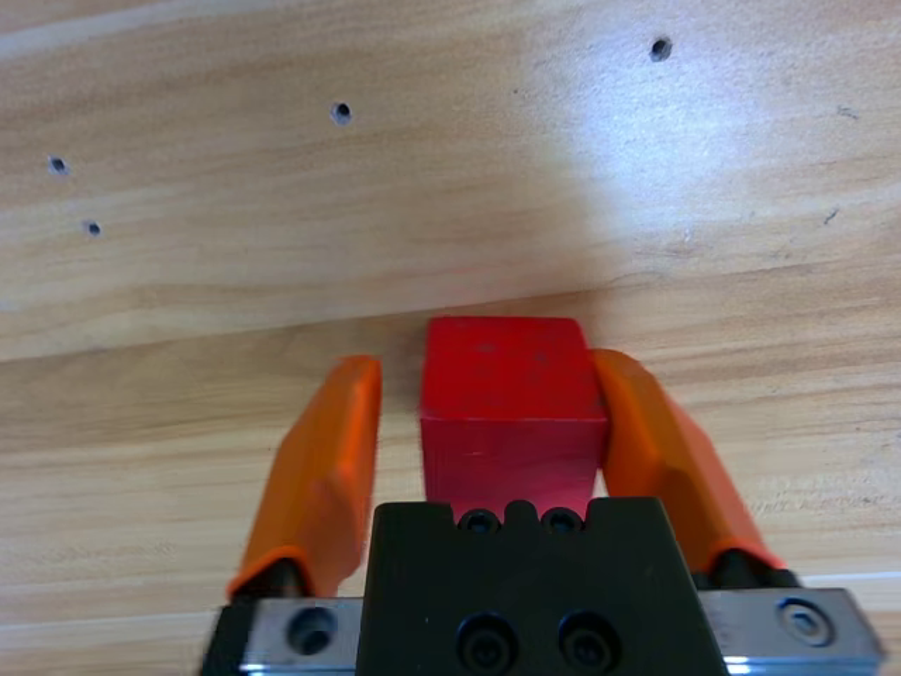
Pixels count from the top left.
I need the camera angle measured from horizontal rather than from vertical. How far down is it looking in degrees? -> 55 deg.
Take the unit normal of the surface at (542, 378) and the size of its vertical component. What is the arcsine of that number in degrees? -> 4 deg.
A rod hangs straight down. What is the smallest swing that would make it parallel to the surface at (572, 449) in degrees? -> 86 deg.
